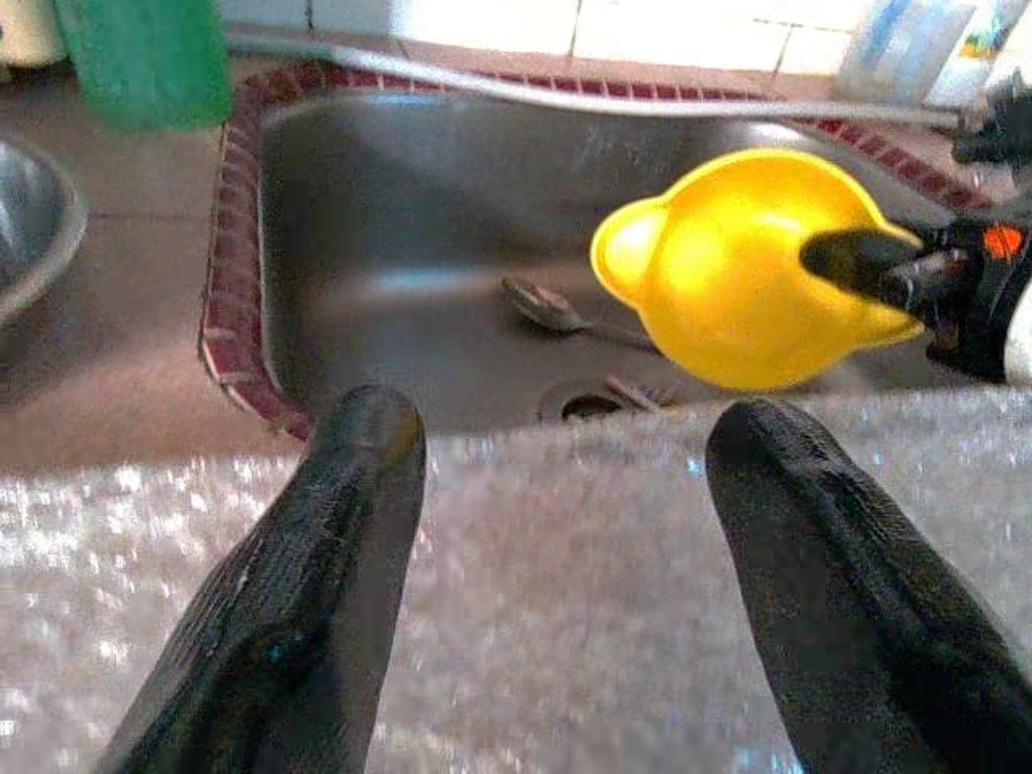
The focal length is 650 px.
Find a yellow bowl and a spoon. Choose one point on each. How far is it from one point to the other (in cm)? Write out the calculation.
Yellow bowl: at (700, 257), depth ~ 31.3 cm
Spoon: at (539, 305), depth ~ 49.4 cm
Difference in the image plane ~ 7.3 cm
Depth difference = 49.4 - 31.3 = 18.1 cm
Straight-line distance = sqrt(difference in the image plane**2 + depth difference**2) = sqrt(7.3**2 + 18.1**2) = 19.5 cm
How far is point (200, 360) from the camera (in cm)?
17.8
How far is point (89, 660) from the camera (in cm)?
10.1
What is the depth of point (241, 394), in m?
0.170
